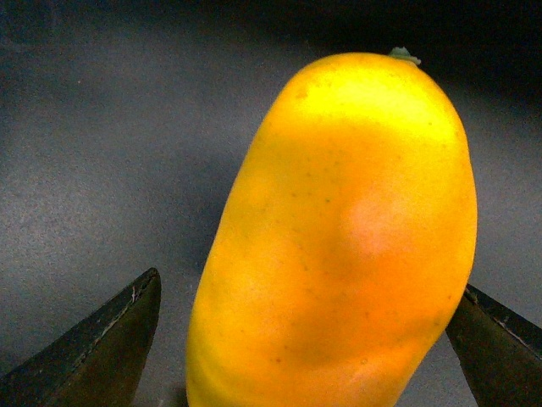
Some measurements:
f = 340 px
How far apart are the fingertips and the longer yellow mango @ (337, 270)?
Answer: 1.5 inches
